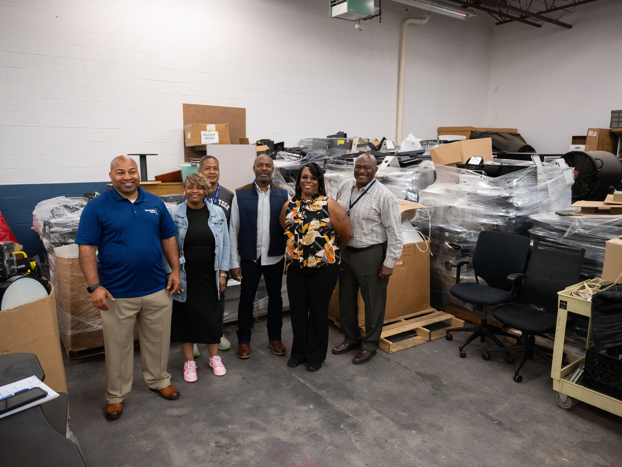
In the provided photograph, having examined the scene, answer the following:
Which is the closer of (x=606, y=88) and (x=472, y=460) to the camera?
(x=472, y=460)

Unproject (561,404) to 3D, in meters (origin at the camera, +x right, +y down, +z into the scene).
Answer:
(1.42, 0.97, 2.42)

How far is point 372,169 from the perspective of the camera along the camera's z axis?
2835 mm

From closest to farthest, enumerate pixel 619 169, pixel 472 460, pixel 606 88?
pixel 472 460 < pixel 619 169 < pixel 606 88

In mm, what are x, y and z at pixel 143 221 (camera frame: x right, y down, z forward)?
(-846, -63, 2221)

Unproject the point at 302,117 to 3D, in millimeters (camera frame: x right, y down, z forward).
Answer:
(-125, -1761, 6608)

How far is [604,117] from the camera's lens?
7.41 metres

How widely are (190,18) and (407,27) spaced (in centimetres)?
385

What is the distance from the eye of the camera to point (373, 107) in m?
7.37

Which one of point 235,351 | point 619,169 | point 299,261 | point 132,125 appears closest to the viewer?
point 299,261

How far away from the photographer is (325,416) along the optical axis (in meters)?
2.37

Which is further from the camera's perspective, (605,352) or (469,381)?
(469,381)

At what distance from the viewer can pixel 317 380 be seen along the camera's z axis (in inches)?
108

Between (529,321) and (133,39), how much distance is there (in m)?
5.10

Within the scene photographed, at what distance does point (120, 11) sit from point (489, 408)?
544 centimetres

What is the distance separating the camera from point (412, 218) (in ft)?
12.3

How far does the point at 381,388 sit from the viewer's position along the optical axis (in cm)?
266

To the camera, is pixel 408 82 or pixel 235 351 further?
pixel 408 82

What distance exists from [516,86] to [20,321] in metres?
9.29

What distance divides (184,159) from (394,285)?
3.40 meters

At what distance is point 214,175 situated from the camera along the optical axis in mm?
3051

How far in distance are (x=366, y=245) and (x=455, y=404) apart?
109 cm

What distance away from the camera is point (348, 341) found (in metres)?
3.17
